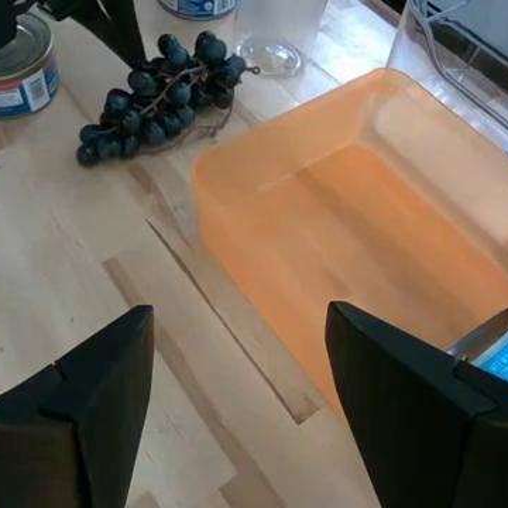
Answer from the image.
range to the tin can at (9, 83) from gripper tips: 32 cm
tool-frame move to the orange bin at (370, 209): right: 11 cm; down: 4 cm; forward: 24 cm
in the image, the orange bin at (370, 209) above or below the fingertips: above
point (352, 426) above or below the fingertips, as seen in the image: below
